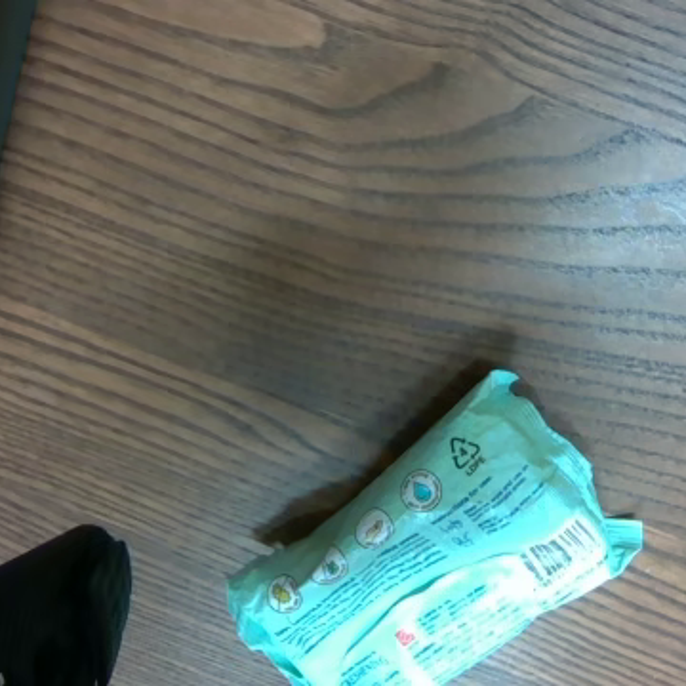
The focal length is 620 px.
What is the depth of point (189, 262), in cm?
21.1
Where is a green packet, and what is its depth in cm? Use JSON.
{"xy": [473, 540], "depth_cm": 19.3}
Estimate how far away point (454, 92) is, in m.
0.191
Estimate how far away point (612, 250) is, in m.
0.196
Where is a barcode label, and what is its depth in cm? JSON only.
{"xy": [566, 555], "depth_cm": 19.7}
